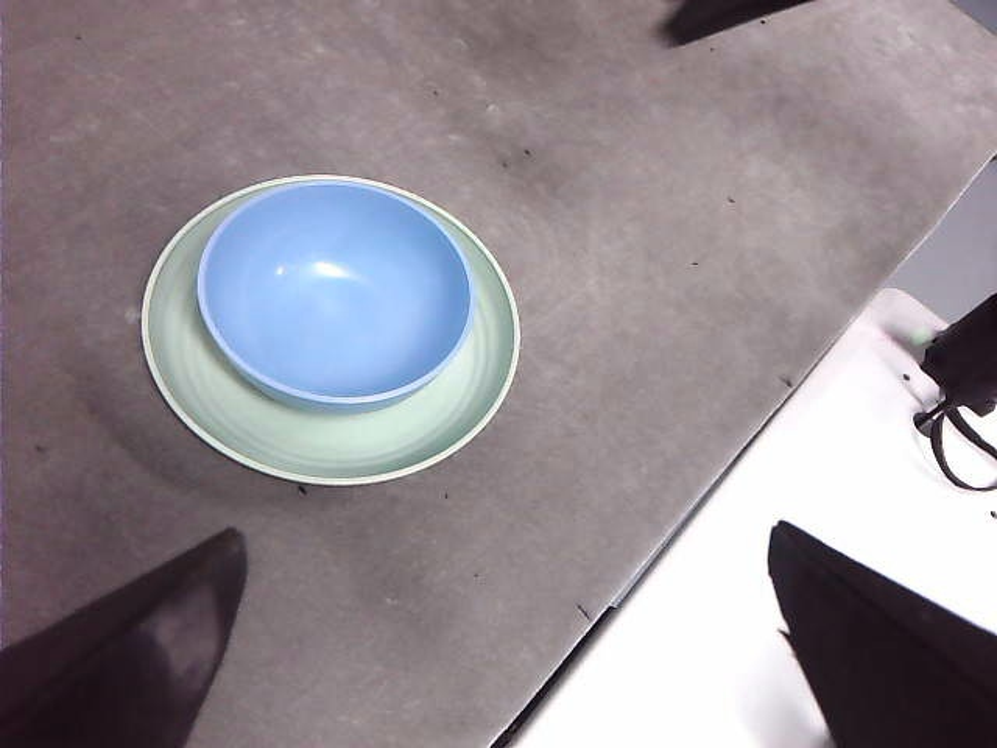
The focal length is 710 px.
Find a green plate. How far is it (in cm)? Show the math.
Location: (288, 443)
Edges: (144, 305), (516, 355)
Size in pixels = √((516 − 144)² + (355 − 305)²) = 375 px
Real size ≈ 19.7 cm
Depth = focal length × real size / size in pixels = 710 × 19.7 / 375 = 37.3 cm
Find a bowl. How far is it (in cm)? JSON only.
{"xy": [337, 295], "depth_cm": 41.1}
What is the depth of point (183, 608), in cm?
10.2
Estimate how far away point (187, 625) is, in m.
0.10
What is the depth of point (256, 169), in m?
0.45
